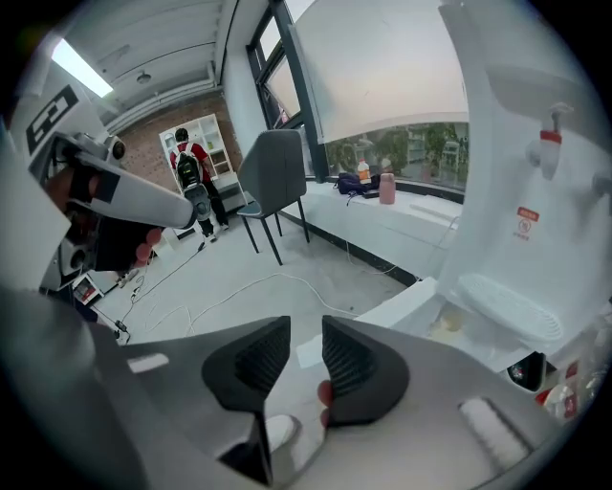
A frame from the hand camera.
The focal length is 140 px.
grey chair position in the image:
column 273, row 176
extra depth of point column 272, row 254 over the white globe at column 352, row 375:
not visible
